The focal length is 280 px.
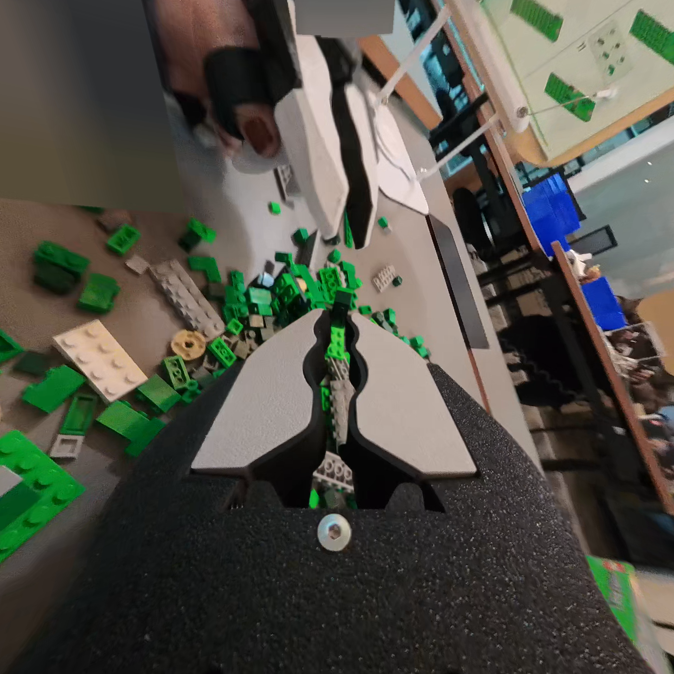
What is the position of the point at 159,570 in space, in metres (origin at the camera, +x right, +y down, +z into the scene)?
(-0.028, 0.037, 0.045)

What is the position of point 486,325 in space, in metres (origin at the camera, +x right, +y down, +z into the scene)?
(0.289, -0.022, 0.545)

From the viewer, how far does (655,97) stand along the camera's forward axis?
30.8 cm

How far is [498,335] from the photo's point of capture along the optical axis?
5.689 ft

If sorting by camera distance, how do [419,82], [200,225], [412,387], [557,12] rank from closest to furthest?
[412,387] < [200,225] < [557,12] < [419,82]

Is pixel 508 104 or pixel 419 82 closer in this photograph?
pixel 508 104

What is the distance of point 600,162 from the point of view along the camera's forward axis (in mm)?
2864

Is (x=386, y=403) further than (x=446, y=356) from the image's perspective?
No

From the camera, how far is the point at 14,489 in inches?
3.68

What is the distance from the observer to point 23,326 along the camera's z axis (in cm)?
11.1

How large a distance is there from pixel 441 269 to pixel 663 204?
375.4 cm

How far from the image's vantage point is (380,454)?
0.067m

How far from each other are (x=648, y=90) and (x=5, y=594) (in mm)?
605

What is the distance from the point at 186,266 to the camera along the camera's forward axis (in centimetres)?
16.6

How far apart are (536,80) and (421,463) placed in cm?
47.4

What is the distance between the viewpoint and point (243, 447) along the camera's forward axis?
0.222 feet

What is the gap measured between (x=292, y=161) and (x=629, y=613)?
57.3 cm

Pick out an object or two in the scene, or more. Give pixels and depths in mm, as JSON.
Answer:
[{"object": "grey studded strip", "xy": [186, 295], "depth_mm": 151}, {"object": "green baseplate", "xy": [32, 488], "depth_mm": 97}]
